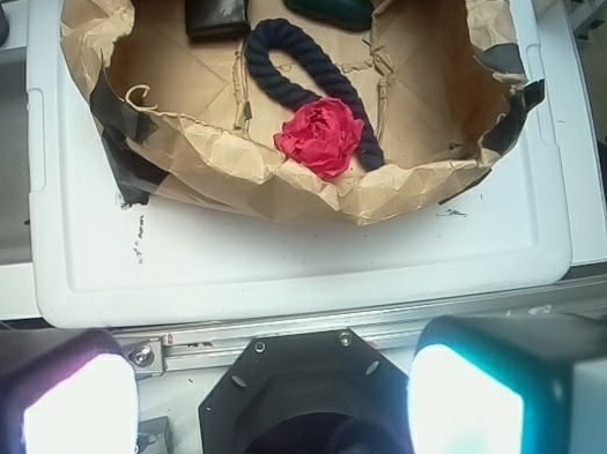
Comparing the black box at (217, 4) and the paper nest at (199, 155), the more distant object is the black box.
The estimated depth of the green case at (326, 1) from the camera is 27.4 cm.
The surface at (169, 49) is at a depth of 27.0 cm.
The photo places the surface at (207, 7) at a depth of 25.9 cm.
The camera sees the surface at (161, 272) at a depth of 26.4 cm.
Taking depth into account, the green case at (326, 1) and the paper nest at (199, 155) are 18.4 cm apart.
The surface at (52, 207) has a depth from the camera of 25.6 cm.
